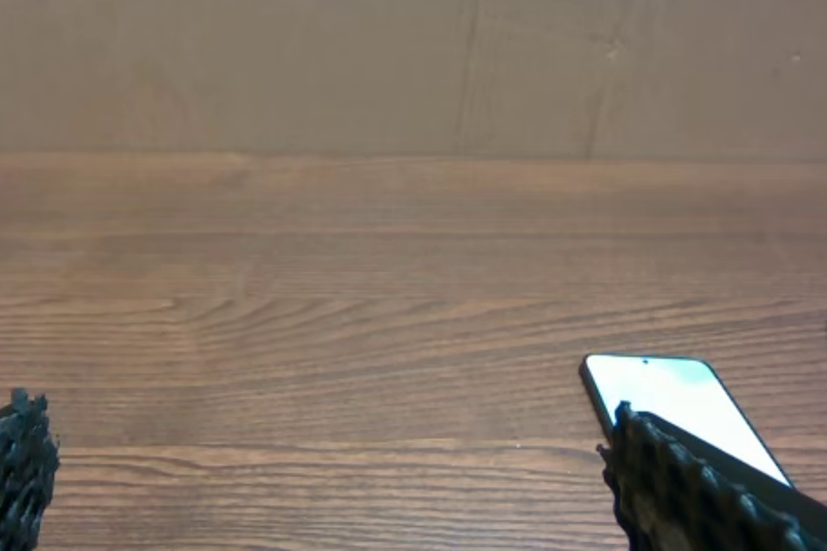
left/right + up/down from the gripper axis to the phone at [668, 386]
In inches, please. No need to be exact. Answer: 7 inches to the right and 6 inches down
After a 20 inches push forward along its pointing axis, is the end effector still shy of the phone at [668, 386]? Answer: nope
